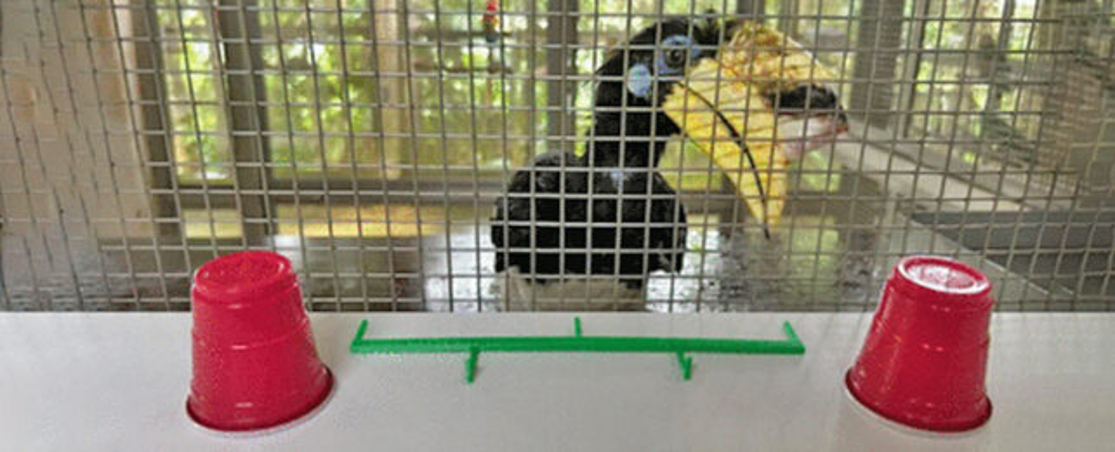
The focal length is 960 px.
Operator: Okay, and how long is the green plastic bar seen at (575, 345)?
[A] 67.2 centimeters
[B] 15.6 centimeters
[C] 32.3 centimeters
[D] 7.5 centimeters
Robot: C
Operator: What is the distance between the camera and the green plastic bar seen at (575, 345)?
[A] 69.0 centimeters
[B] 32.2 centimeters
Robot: A
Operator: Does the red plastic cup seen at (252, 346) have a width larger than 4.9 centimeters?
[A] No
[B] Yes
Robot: B
